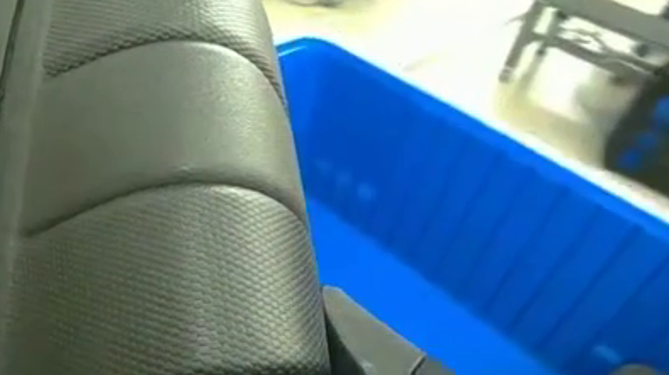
### Is the gap between the camera and the point at (51, 358) smaller than 0.1 m?
yes

### i need the depth for the point at (549, 39)
3.33 m or so.

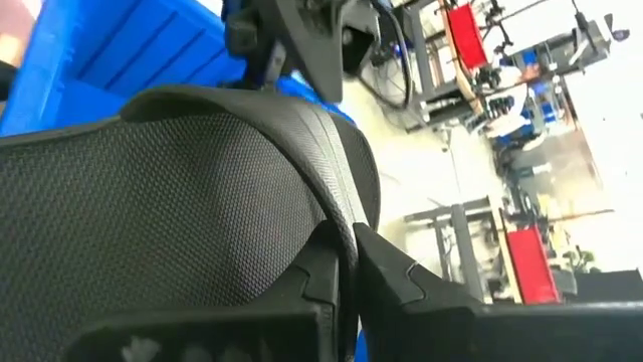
### Is the gap between the camera and the point at (79, 197) smaller than 0.05 m?
no

### i need the depth for the point at (541, 32)
3.69 m or so.

